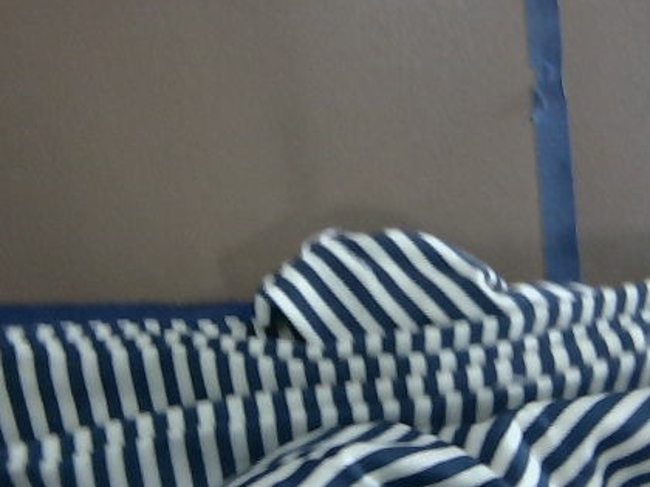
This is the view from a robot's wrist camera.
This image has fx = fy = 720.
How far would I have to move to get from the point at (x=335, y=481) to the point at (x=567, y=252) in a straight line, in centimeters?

8.7 centimeters

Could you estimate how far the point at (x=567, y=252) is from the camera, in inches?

7.4 inches

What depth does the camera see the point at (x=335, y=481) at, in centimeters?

14.7 centimeters

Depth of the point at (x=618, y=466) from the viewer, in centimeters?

16.1 centimeters

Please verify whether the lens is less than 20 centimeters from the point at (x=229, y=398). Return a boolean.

true

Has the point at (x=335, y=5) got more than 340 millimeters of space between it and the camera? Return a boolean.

false

